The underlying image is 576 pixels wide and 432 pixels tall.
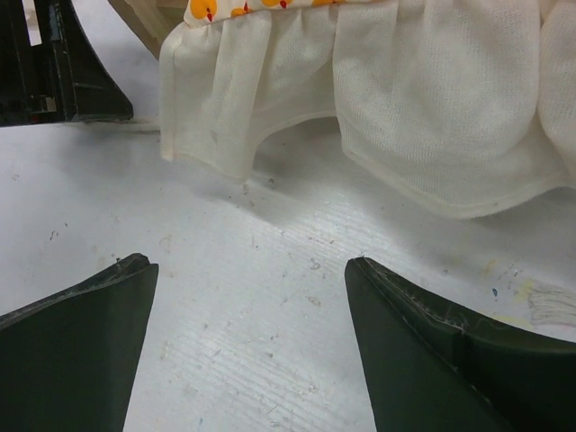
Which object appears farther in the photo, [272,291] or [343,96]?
[272,291]

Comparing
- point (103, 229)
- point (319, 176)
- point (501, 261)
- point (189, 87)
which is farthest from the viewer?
point (103, 229)

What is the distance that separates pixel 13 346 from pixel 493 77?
0.537 feet

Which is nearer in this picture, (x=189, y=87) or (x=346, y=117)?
(x=346, y=117)

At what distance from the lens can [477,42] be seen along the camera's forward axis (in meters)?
0.14

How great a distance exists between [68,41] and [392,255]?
0.27 m

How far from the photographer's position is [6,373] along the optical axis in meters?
0.06

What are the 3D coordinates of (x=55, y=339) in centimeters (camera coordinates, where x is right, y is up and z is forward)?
(-4.7, -2.5, 7.5)

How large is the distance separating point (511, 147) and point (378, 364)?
10.1cm

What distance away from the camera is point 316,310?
26.0cm

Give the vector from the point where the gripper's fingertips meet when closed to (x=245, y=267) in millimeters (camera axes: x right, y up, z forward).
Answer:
(-16, -19, 130)

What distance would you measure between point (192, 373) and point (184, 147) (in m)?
0.15

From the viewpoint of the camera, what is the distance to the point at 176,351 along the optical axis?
273 millimetres

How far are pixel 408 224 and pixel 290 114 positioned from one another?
0.11 metres

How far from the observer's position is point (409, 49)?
6.08 inches

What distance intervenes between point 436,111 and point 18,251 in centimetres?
35.5

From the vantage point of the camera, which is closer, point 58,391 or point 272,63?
point 58,391

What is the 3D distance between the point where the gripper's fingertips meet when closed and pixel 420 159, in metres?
0.08

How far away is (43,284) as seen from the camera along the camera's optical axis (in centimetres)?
31.5

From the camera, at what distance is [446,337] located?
75 millimetres

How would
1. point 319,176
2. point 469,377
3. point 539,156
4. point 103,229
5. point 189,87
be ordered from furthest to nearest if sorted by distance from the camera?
point 103,229 → point 319,176 → point 189,87 → point 539,156 → point 469,377

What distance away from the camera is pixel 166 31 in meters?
0.21

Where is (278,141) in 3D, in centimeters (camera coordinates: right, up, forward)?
(-0.8, 5.7, 29.9)

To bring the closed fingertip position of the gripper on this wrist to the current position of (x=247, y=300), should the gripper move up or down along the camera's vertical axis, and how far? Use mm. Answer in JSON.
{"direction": "down", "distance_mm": 41}

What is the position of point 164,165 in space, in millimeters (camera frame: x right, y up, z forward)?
(-103, 42, 319)

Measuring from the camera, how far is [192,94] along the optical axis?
0.21 meters

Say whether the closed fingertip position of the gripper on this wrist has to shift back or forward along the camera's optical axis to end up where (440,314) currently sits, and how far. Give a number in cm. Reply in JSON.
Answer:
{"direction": "back", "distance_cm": 5.9}
